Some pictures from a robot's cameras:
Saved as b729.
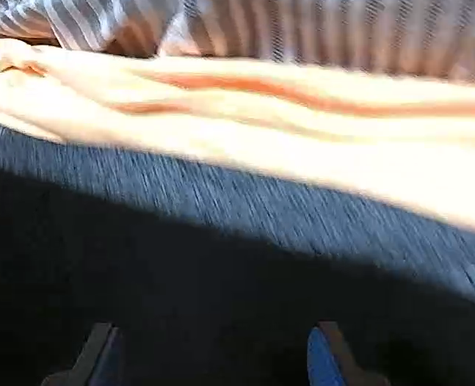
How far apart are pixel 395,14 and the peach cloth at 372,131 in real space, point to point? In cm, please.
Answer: 5.6
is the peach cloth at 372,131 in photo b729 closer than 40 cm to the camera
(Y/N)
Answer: Y.
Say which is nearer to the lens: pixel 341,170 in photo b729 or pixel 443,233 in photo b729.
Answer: pixel 443,233 in photo b729
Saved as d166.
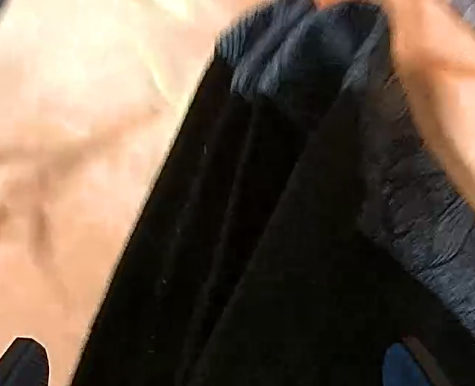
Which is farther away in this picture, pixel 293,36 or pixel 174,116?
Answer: pixel 174,116
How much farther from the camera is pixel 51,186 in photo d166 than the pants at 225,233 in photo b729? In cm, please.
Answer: 3.6
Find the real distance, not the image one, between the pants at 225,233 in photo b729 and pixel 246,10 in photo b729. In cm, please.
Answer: 10.8
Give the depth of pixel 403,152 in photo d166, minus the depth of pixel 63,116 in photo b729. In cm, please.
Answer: -7.2
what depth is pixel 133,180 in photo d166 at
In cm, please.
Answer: 22.6
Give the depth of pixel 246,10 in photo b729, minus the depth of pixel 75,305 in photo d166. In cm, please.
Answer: -3.5
